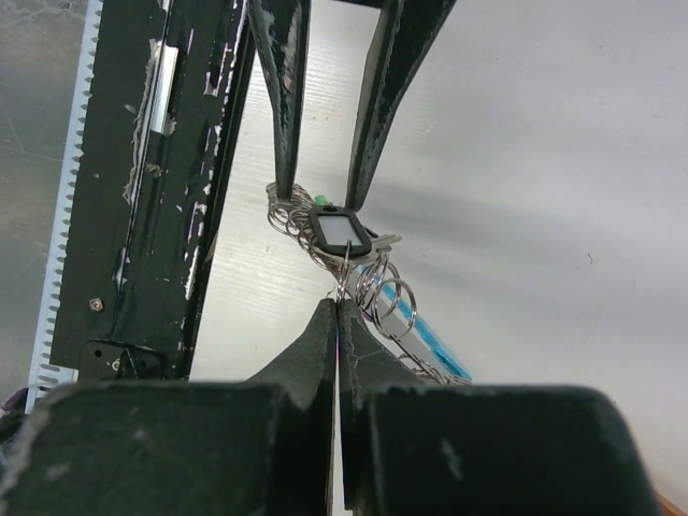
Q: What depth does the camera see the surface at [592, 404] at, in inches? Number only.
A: 1.3
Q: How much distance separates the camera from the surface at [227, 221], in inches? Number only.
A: 13.9
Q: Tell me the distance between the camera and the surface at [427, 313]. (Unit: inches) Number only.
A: 13.9
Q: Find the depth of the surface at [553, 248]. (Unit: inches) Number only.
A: 13.5
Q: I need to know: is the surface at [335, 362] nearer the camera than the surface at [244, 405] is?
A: nope
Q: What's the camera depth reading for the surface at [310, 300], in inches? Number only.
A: 14.0
